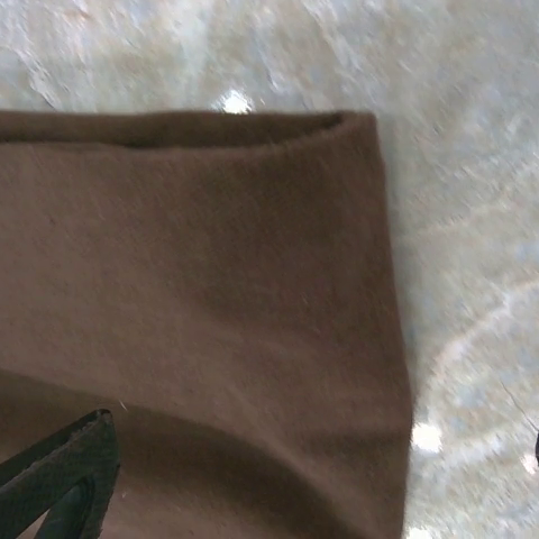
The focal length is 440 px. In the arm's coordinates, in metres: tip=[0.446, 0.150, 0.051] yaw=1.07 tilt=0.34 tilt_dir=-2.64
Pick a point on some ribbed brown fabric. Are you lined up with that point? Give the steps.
Ribbed brown fabric: at (175, 270)
Spot straight below the gripper: (365, 350)
Error right in the picture ~ -0.061 m
Error up in the picture ~ 0.022 m
Picture right, in the arm's axes = (cos(yaw), sin(yaw)) = (cos(1.07), sin(1.07)) = (0.480, 0.877)
Picture up, in the arm's axes = (-sin(yaw), cos(yaw)) = (-0.877, 0.480)
Move = error right * picture right + error up * picture up = -0.061 * (0.480, 0.877) + 0.022 * (-0.877, 0.480) = (-0.049, -0.043) m
Target = tip + move = (0.446, 0.150) + (-0.049, -0.043) = (0.397, 0.107) m
Distance to move = sqrt((-0.049)**2 + (-0.043)**2) = 0.065 m
Lined up (within 0.02 m)? 0.065 >= 0.02, so no
